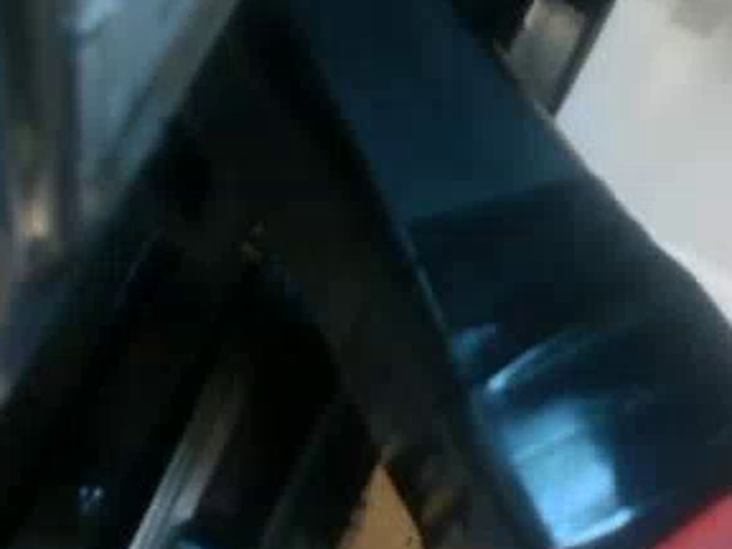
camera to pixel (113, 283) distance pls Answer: 267 millimeters
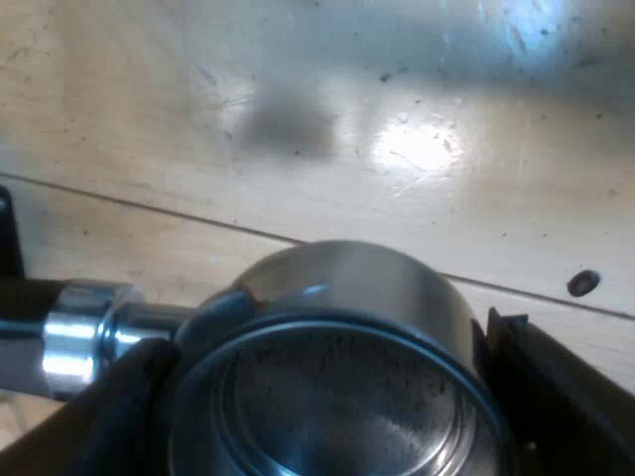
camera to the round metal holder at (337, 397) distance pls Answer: 119 millimeters
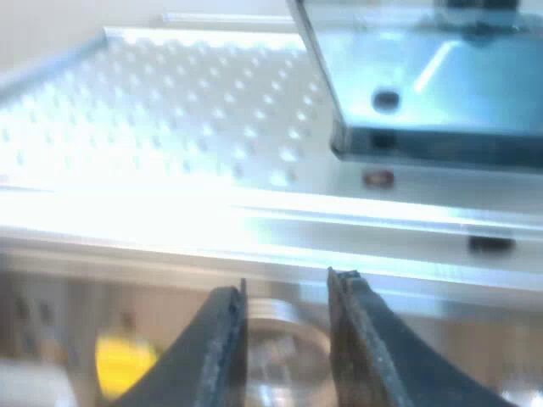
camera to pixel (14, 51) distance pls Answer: 778 millimeters
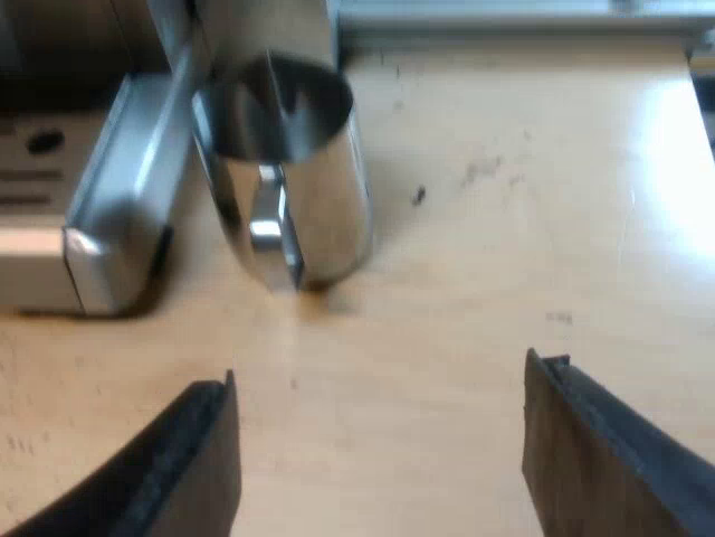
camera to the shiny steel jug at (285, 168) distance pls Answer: 281 millimeters
